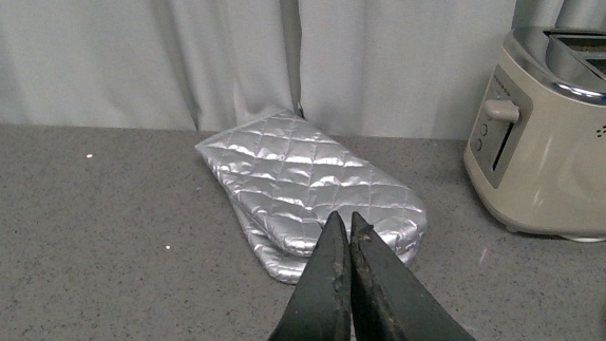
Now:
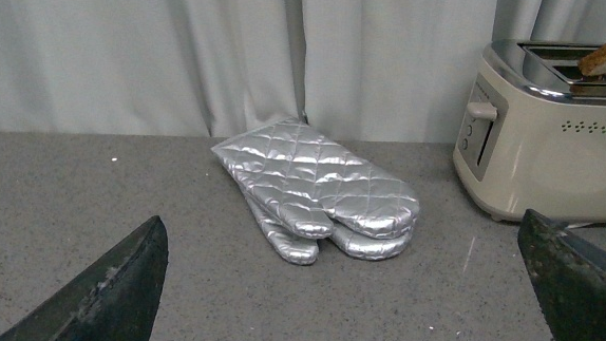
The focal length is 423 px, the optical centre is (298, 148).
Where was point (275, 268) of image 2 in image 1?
[261, 288]
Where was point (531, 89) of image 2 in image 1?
[561, 87]
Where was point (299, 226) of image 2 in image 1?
[289, 242]
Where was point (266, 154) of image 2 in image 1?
[256, 153]
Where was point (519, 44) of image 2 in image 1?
[546, 33]
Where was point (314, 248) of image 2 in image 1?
[305, 266]
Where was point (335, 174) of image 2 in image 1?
[332, 178]
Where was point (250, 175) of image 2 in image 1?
[237, 178]
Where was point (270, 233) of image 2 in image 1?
[257, 247]
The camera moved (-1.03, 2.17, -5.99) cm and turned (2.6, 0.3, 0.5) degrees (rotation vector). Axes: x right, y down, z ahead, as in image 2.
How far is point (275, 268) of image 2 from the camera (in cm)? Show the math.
Match in image 1: (261, 288)
Lens distortion: small
With the camera's turn undone = (261, 288) rotated by (-2.6, -0.3, -0.5) degrees = (259, 310)
Parallax in y = 310 − 268 = 42 px
Pixels from centre = 310 − 148 = 162 px
Depth = (focal length × move down − pixels from centre × move ahead) / parallax = (423 × 2.17 − 162 × (-5.99)) / 42 = (917.91 − (-970.38)) / 42 = 1888.29 / 42 = 45.0 cm
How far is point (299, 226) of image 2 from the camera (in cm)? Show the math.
Match in image 1: (289, 242)
Lens distortion: small
With the camera's turn undone = (289, 242) rotated by (-2.6, -0.3, -0.5) degrees = (288, 262)
Parallax in y = 262 − 226 = 36 px
Pixels from centre = 262 − 148 = 114 px
Depth = (focal length × move down − pixels from centre × move ahead) / parallax = (423 × 2.17 − 114 × (-5.99)) / 36 = (917.91 − (-682.86)) / 36 = 1600.77 / 36 = 44.5 cm
